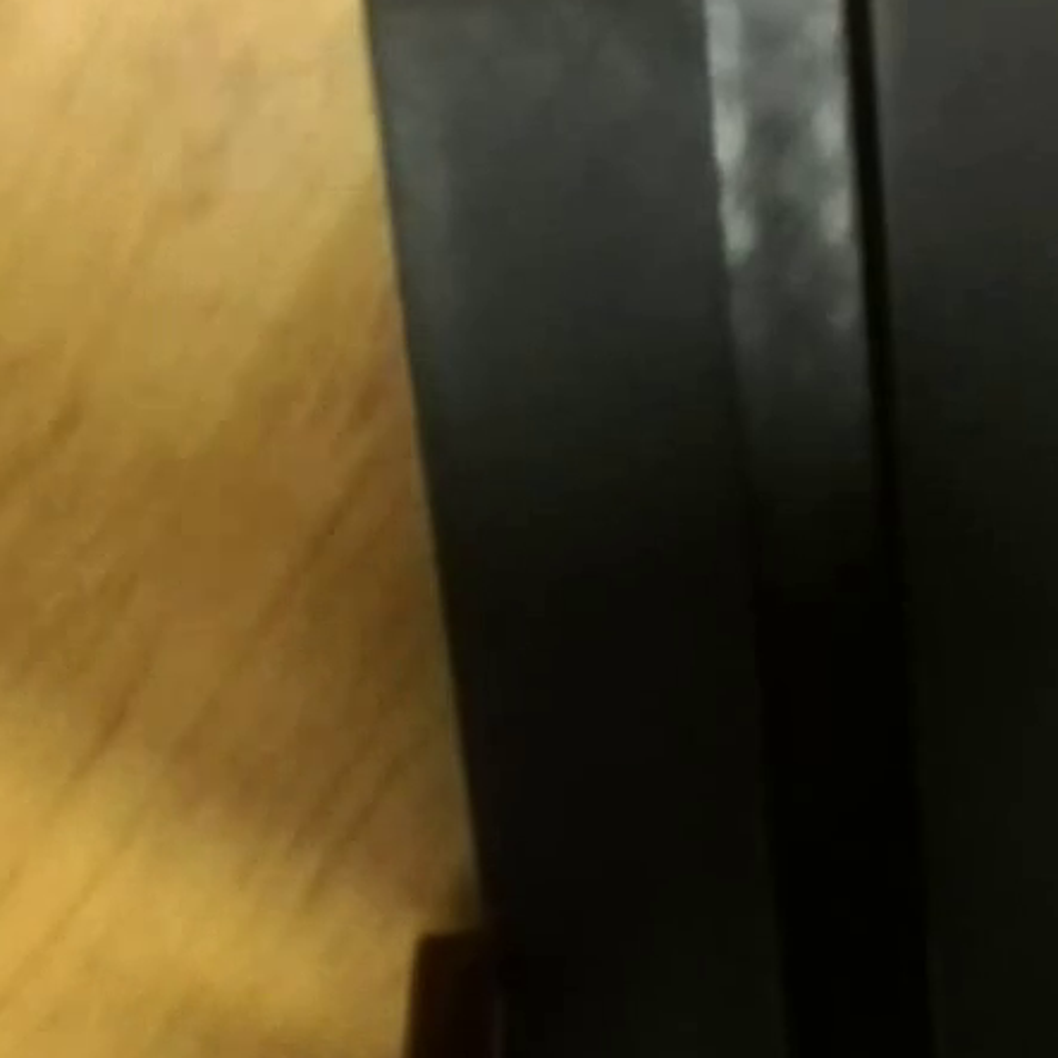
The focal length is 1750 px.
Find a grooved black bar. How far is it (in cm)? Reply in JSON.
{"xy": [540, 51], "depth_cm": 13.0}
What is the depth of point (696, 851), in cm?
14.9
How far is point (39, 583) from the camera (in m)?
0.16
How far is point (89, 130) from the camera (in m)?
0.15
